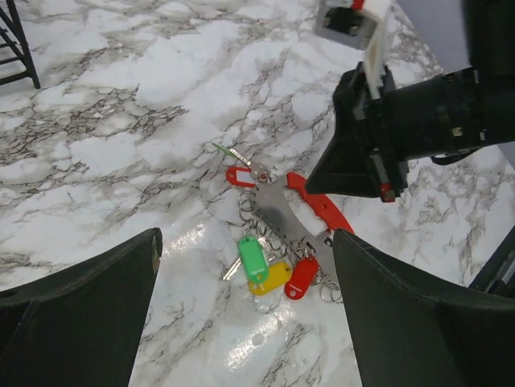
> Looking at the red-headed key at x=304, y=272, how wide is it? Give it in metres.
Approximately 0.022 m
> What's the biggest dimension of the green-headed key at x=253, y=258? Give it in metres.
Approximately 0.048 m
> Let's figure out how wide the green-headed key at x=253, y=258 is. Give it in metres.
Approximately 0.024 m
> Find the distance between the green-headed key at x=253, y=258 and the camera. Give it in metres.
Approximately 0.318 m
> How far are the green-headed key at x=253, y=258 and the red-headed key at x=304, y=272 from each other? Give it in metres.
Approximately 0.058 m
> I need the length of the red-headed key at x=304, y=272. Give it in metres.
Approximately 0.051 m
